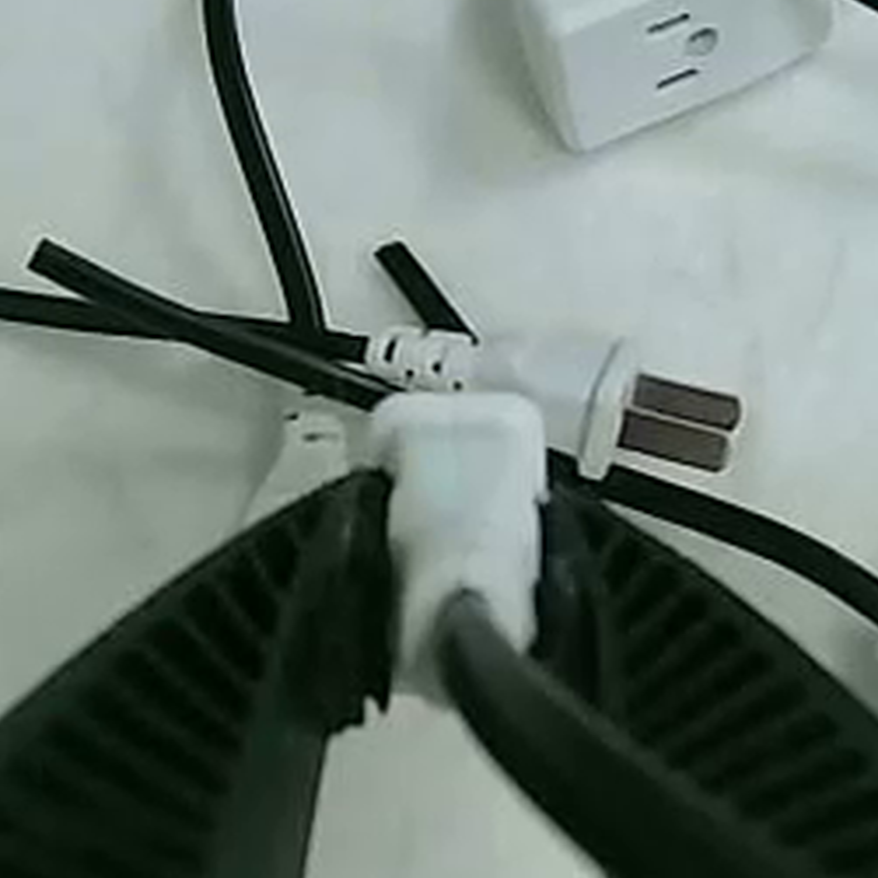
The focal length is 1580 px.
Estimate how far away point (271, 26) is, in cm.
28.5
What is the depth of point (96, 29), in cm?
29.3
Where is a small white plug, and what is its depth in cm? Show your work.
Position in the image: (585, 386)
Opposite edges: (450, 333), (723, 467)
Size in the image = sqrt((723 - 450)^2 + (467 - 333)^2) = 304 px
Real size ≈ 4.3 cm
Distance from the camera = focal length * real size / size in the image = 1580 * 4.3 / 304 = 22.3 cm
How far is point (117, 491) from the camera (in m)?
0.244
